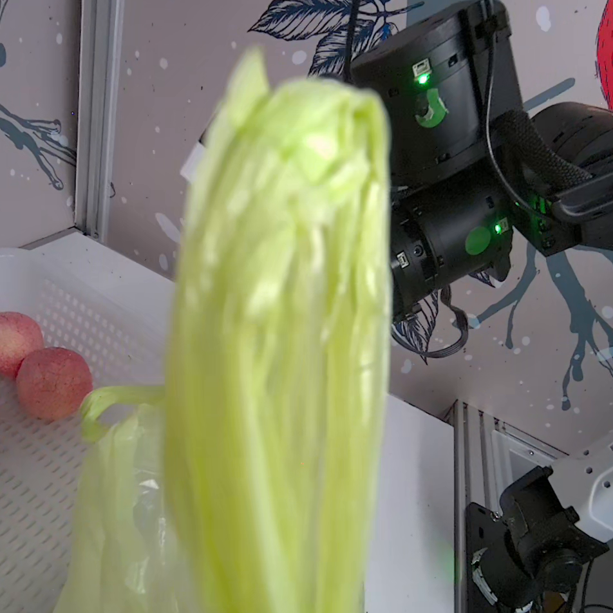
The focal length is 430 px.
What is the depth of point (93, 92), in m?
0.675
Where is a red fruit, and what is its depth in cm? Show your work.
Pixel: (53, 377)
Opposite edges: (49, 348), (59, 418)
Size in pixels = √((59 - 49)² + (418 - 348)²) = 71 px
Actual size ≈ 6.6 cm
Distance = focal length · actual size / size in pixels = 430 · 6.6 / 71 = 40.0 cm
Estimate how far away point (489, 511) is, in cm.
57.2
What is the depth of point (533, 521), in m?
0.426
